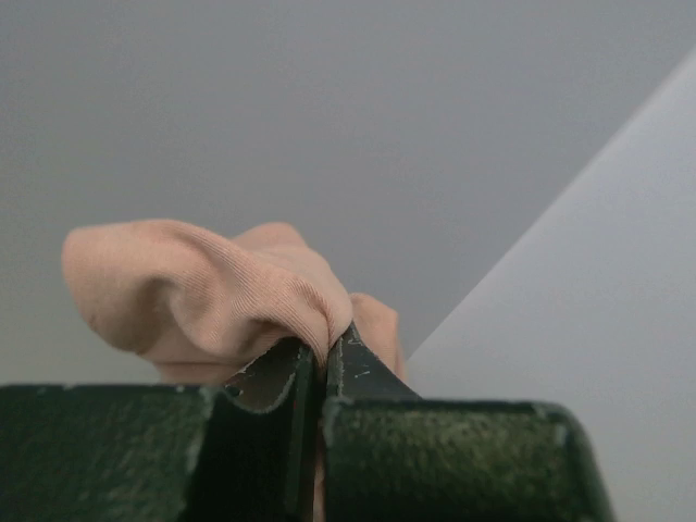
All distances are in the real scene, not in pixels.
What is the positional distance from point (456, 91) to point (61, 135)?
15.30 inches

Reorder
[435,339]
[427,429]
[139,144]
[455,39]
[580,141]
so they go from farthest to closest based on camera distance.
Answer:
[435,339], [580,141], [455,39], [139,144], [427,429]

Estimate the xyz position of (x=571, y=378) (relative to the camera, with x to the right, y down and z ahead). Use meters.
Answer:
(0.342, 0.175, 0.642)

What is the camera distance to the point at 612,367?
0.60 m

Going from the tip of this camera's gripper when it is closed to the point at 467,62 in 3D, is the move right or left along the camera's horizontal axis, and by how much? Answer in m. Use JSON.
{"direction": "right", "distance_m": 0.136}

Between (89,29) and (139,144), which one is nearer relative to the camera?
(89,29)

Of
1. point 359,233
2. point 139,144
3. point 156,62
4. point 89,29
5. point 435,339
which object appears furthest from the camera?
point 435,339

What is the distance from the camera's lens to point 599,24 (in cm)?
49.5

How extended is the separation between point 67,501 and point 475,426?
0.03m

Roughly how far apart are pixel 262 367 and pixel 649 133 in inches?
27.52

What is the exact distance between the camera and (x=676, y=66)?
59.3cm

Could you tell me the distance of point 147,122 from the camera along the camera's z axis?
35.8 centimetres

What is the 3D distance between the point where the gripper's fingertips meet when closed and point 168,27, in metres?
0.29

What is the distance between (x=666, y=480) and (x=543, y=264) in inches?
12.89

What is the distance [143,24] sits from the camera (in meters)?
0.31

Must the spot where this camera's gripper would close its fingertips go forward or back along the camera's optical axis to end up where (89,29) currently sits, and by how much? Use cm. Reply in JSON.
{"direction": "forward", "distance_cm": 15.1}

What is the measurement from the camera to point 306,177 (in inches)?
18.38

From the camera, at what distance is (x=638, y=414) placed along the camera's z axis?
0.57m

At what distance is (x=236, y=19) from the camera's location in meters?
0.34

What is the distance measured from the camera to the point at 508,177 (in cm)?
61.8

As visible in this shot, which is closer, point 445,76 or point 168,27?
point 168,27

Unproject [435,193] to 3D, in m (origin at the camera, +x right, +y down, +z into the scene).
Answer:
(0.120, -0.095, 0.574)

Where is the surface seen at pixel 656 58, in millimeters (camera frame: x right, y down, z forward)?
(423, -281, 574)

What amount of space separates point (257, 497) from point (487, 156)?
1.903 feet

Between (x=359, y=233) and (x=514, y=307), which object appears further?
(x=514, y=307)

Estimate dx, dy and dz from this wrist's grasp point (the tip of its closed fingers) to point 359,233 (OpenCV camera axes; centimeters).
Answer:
(2.3, -5.8, 41.4)

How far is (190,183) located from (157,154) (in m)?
0.04
